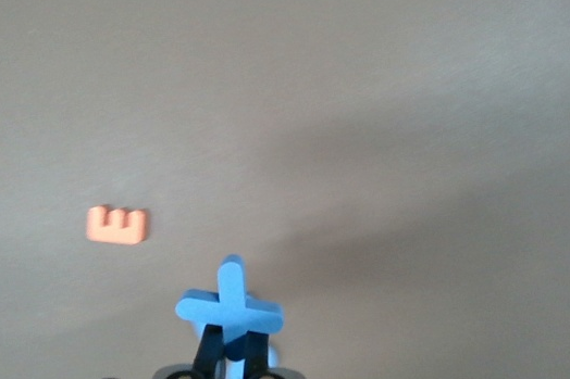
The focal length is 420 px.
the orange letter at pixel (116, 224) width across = 0.8 inches
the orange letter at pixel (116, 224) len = 1.4 inches
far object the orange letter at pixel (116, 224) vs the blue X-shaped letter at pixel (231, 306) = the orange letter
